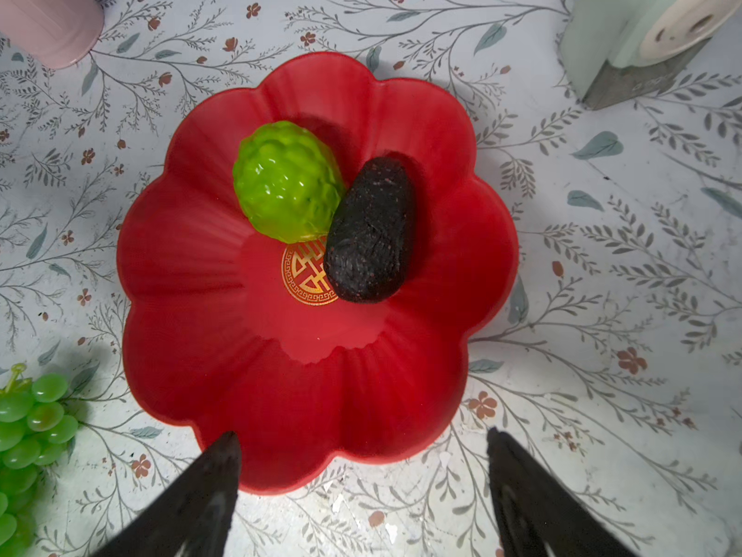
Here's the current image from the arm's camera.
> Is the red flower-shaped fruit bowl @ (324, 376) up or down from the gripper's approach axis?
Down.
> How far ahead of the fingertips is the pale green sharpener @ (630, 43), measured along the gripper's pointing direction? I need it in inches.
5.5 inches.
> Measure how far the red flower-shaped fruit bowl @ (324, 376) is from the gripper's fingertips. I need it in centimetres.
12.2 centimetres.
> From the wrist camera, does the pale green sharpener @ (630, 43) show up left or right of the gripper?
Right.
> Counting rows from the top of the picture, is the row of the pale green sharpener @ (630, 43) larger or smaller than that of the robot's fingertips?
Smaller.
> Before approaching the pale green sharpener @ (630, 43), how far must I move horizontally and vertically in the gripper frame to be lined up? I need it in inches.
Right by 5.8 inches, then up by 4.5 inches.
